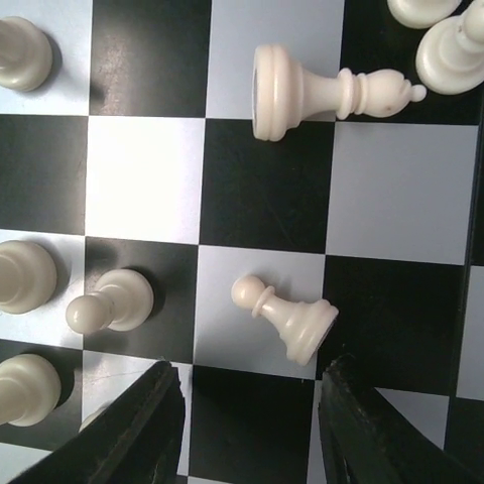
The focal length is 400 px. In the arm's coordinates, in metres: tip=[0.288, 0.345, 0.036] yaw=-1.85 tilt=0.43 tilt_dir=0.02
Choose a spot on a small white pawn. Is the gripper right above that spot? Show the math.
Small white pawn: at (119, 305)
Where the gripper would land: (253, 373)
Offset right in the image ~ -0.031 m
Offset up in the image ~ 0.019 m
Image right, in the arm's axes = (cos(yaw), sin(yaw)) = (cos(-1.85), sin(-1.85)) = (-0.276, -0.961)
Image up, in the arm's axes = (-sin(yaw), cos(yaw)) = (0.961, -0.276)
Move = offset right * image right + offset up * image up = -0.031 * (-0.276, -0.961) + 0.019 * (0.961, -0.276) = (0.027, 0.025) m
Target = tip + move = (0.288, 0.345) + (0.027, 0.025) = (0.315, 0.370) m
Distance to move = sqrt(0.027**2 + 0.025**2) = 0.037 m
Lined up (within 0.02 m)? 0.037 >= 0.02, so no
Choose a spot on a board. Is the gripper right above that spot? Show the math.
Board: at (421, 217)
Where the gripper would land: (253, 373)
Offset right in the image ~ 0.040 m
Offset up in the image ~ 0.039 m
Image right, in the arm's axes = (cos(yaw), sin(yaw)) = (cos(-1.85), sin(-1.85)) = (-0.276, -0.961)
Image up, in the arm's axes = (-sin(yaw), cos(yaw)) = (0.961, -0.276)
Move = offset right * image right + offset up * image up = 0.040 * (-0.276, -0.961) + 0.039 * (0.961, -0.276) = (0.026, -0.049) m
Target = tip + move = (0.288, 0.345) + (0.026, -0.049) = (0.314, 0.296) m
Distance to move = sqrt(0.026**2 + (-0.049)**2) = 0.055 m
Lined up (within 0.02 m)? 0.055 >= 0.02, so no
